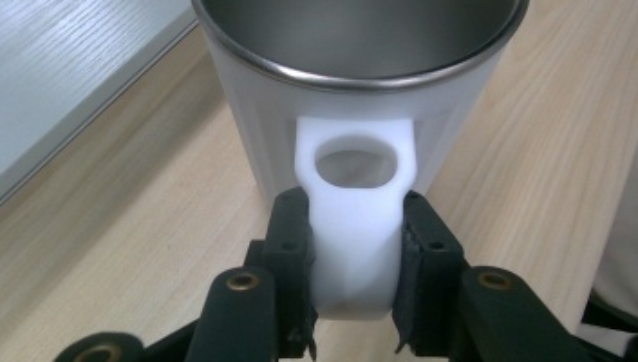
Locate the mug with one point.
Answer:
[360, 76]

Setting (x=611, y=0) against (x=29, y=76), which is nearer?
(x=29, y=76)

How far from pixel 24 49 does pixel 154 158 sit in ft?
0.324

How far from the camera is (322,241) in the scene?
0.085 m

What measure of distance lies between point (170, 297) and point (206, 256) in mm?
23

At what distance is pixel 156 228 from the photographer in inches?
6.98

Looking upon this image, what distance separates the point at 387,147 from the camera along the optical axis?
0.097 metres

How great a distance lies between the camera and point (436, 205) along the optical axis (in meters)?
0.184

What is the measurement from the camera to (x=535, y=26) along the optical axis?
9.57 inches

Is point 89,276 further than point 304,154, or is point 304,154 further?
point 89,276

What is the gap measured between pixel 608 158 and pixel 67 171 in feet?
0.882

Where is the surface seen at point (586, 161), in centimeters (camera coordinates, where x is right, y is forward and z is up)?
(13.2, 19.7, 0.9)

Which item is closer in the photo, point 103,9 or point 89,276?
point 89,276

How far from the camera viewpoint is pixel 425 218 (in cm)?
8.6

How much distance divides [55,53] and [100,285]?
13.1 cm

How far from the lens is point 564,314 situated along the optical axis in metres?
0.161

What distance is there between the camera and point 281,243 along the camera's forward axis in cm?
7.7

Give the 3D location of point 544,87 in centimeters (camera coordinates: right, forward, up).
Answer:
(12.4, 22.0, 5.1)
